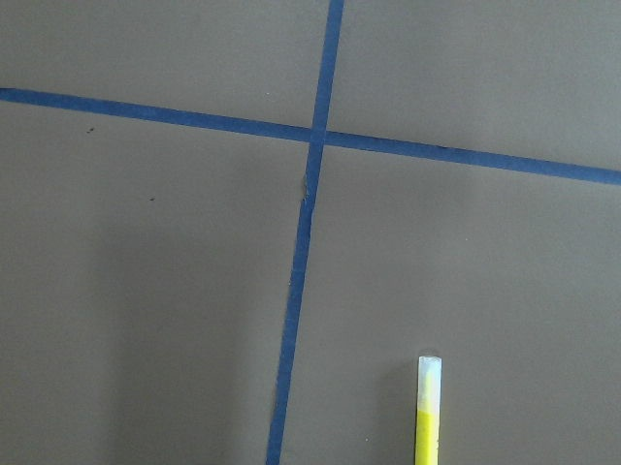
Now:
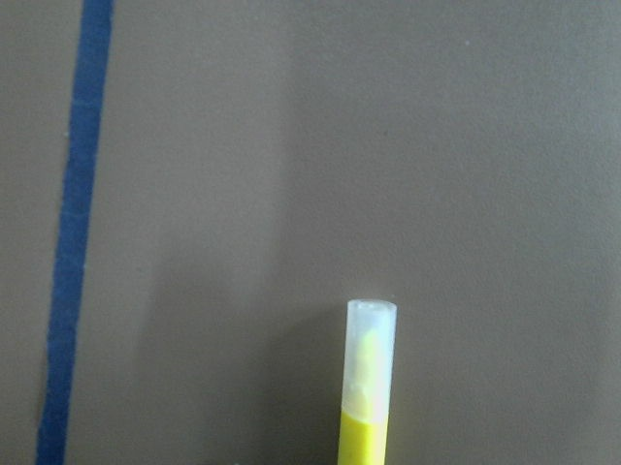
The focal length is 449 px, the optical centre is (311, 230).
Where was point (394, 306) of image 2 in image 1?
[440, 359]
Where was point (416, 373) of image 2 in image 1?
[450, 391]
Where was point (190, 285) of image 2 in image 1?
[343, 350]
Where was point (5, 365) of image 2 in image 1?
[254, 391]
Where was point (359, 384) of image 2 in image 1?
[426, 395]
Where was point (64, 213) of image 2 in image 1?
[285, 318]
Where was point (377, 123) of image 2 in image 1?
[428, 274]
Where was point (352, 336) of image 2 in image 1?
[421, 373]
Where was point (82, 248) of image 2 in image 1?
[293, 334]
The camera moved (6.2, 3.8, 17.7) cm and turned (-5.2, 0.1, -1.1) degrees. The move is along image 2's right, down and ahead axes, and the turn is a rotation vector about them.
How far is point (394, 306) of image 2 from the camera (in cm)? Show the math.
In image 1: (440, 359)
Lens distortion: small
With the camera's turn undone = (440, 359) rotated by (5.2, -0.1, 1.1) degrees = (434, 318)
Parallax in x = 434 - 394 = 40 px
Pixels from centre = 434 - 311 = 123 px
Depth = (focal length * move right - pixels from centre * move ahead) / parallax = (449 * 6.2 - 123 * 17.7) / 40 = (2783.8 - 2177.1) / 40 = 606.7 / 40 = 15.2 cm
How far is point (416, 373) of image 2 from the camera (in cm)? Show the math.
In image 1: (450, 391)
Lens distortion: small
With the camera's turn undone = (450, 391) rotated by (5.2, -0.1, 1.1) degrees = (443, 349)
Parallax in x = 443 - 416 = 27 px
Pixels from centre = 443 - 311 = 132 px
Depth = (focal length * move right - pixels from centre * move ahead) / parallax = (449 * 6.2 - 132 * 17.7) / 27 = (2783.8 - 2336.4) / 27 = 447.4 / 27 = 16.6 cm
